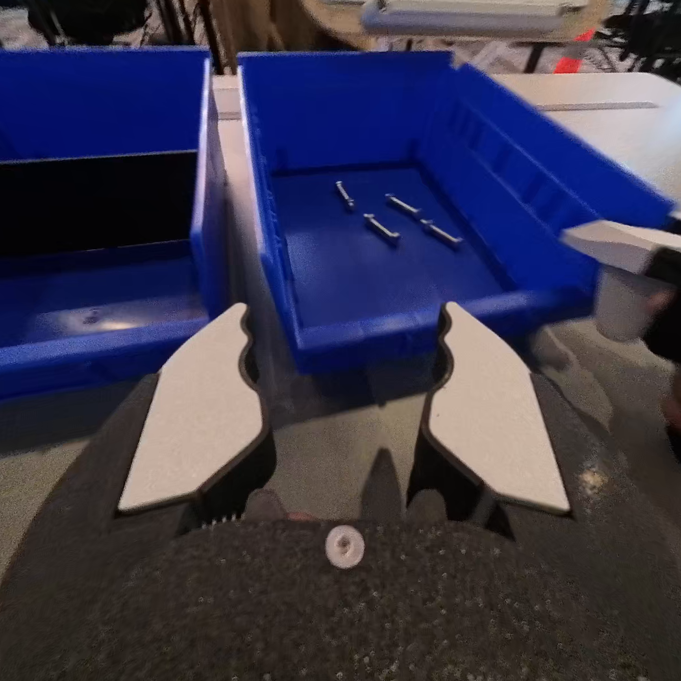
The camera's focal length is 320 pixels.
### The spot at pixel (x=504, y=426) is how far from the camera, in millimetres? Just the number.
73

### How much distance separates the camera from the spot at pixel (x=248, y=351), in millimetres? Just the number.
98

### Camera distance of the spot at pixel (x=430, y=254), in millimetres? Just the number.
282

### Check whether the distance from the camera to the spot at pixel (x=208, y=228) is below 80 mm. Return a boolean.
false

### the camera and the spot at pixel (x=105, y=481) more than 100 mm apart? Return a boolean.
false

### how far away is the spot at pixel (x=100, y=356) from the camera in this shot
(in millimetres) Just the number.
164

